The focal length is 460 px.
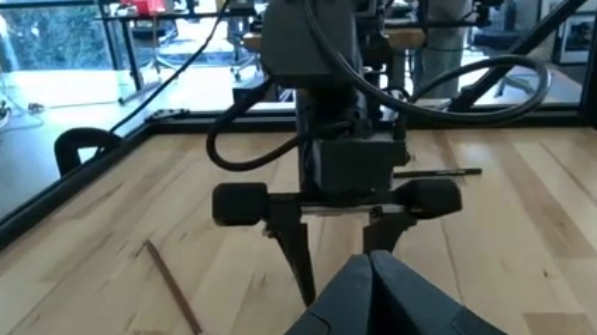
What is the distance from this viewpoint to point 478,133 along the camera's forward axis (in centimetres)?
71.3

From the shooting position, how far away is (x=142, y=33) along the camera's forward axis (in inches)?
151.99

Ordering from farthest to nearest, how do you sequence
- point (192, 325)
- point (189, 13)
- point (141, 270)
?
point (189, 13) > point (141, 270) > point (192, 325)

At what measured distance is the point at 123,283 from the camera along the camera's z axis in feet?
1.343

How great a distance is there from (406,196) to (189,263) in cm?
21.4

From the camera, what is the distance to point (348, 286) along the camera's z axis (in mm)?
85

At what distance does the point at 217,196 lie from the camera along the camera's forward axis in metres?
0.324

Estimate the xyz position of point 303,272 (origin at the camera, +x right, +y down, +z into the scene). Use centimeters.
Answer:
(0.4, 7.8, 33.3)

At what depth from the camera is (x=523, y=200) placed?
502 mm

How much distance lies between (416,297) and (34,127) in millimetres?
4295

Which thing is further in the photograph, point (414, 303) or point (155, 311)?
point (155, 311)

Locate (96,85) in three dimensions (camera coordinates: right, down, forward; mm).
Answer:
(-1799, -729, 4214)

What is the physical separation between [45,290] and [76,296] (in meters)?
0.033

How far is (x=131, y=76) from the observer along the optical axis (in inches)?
159.14

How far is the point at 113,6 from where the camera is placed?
3802 mm

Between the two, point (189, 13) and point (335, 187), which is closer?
point (335, 187)

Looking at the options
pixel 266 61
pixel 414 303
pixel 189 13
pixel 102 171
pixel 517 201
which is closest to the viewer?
pixel 414 303

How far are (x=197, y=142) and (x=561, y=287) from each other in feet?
1.853

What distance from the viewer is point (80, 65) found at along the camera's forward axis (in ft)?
13.348

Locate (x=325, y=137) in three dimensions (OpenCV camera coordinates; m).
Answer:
(0.019, -0.020, 0.314)

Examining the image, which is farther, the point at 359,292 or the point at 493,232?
the point at 493,232

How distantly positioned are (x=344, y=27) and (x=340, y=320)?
24.2 cm

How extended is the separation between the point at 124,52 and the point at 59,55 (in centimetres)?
56.4
